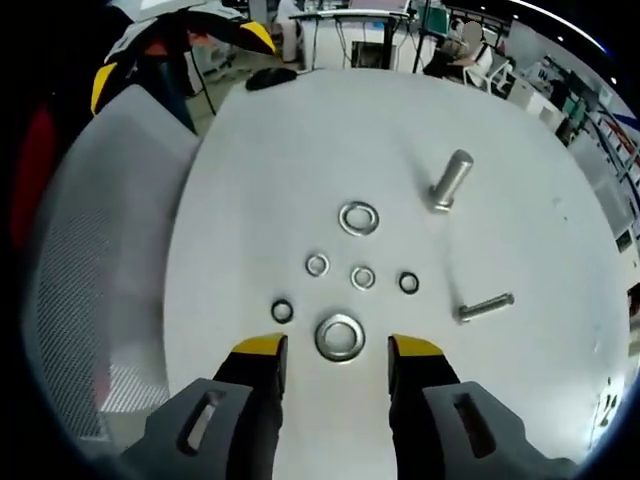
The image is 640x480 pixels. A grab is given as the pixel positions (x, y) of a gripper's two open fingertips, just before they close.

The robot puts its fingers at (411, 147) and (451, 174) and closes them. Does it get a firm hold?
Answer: No

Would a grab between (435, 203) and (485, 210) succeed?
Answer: No

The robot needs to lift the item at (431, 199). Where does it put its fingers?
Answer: [[431, 169], [468, 195]]

